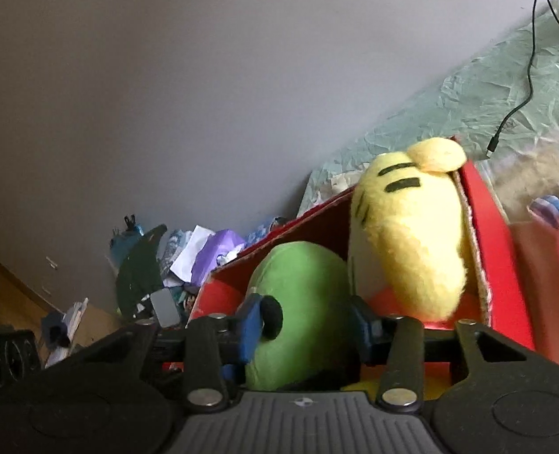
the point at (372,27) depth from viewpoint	47.0 centimetres
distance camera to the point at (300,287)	15.0 centimetres
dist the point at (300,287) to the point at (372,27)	50.4 centimetres
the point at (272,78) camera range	58.0 centimetres
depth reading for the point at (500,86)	35.4 centimetres
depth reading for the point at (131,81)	64.2 centimetres
